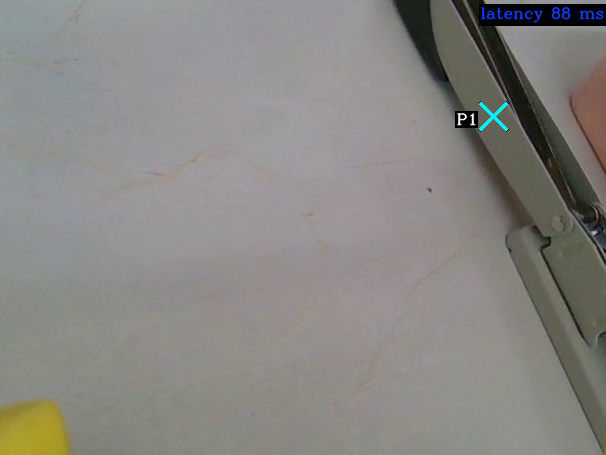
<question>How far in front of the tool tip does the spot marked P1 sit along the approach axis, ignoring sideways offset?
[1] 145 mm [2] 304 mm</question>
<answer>1</answer>
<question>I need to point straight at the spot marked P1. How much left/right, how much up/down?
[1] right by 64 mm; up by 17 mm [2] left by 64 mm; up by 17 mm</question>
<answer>1</answer>
